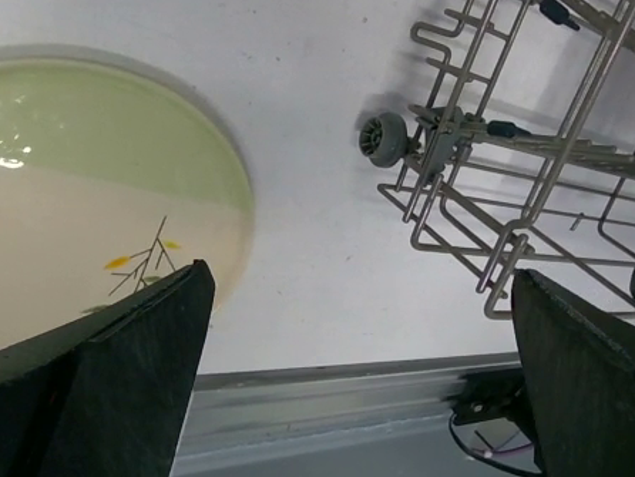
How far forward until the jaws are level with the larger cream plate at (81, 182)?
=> About 119 mm
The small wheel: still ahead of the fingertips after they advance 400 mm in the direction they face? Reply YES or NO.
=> NO
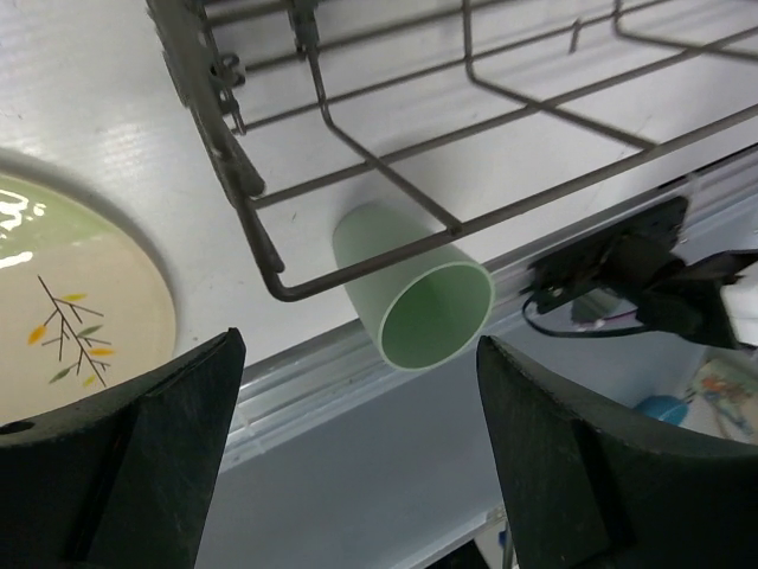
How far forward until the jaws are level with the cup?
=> About 109 mm
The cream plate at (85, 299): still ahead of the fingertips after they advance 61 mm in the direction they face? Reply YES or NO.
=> YES
